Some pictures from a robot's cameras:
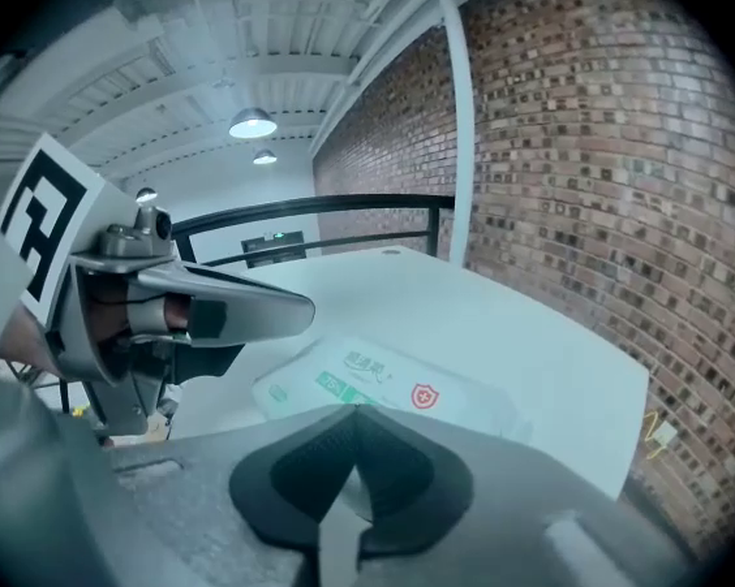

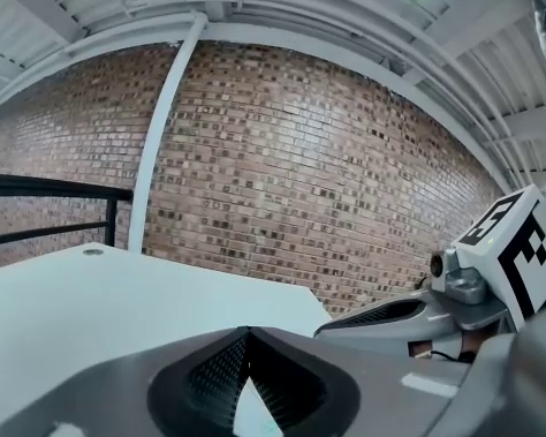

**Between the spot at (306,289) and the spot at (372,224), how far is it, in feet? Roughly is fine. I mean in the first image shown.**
That's roughly 7ft.

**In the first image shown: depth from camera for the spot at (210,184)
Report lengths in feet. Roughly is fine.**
That's 13ft.

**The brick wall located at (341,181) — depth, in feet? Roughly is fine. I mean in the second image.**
The camera is 4ft from the brick wall located at (341,181).

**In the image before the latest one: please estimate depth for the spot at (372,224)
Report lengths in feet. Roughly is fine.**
About 8ft.

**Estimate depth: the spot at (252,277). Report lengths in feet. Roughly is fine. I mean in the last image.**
Maybe 4ft.

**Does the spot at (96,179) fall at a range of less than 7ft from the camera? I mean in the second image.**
yep

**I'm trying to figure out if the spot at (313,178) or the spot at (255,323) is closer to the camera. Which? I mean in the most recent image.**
I'd say the spot at (255,323).

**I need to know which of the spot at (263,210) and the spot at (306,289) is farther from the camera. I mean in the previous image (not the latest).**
The more distant is the spot at (263,210).

